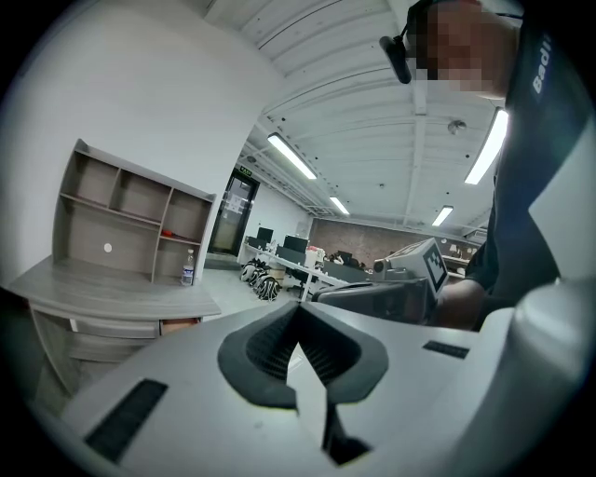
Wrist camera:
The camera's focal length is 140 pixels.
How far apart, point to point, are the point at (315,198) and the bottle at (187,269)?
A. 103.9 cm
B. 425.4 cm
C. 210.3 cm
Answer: B. 425.4 cm
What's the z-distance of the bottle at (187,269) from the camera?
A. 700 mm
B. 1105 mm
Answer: A. 700 mm
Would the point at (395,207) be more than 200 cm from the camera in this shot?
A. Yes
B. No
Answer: A. Yes
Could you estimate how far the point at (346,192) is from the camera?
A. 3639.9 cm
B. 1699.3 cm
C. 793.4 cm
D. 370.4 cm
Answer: D. 370.4 cm
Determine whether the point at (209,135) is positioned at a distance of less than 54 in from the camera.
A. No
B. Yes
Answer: B. Yes
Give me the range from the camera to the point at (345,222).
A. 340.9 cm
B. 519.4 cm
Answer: B. 519.4 cm
